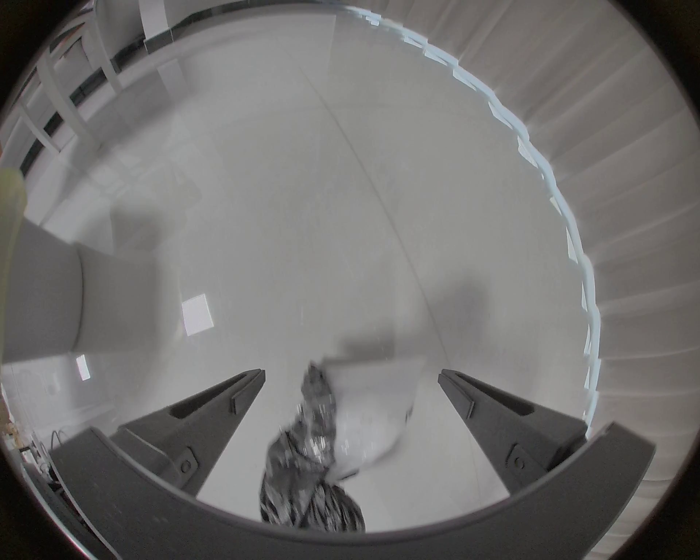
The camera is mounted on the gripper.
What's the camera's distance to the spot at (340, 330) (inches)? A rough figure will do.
8
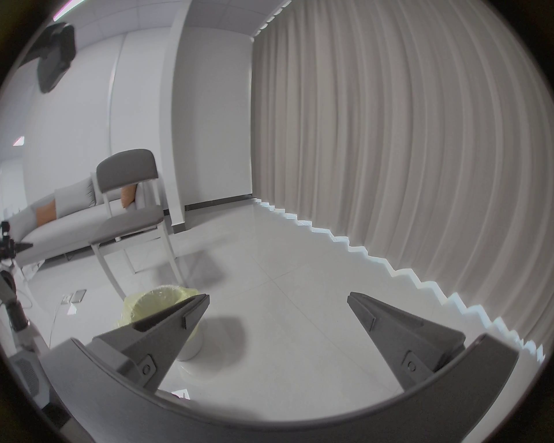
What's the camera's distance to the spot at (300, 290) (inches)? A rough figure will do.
30
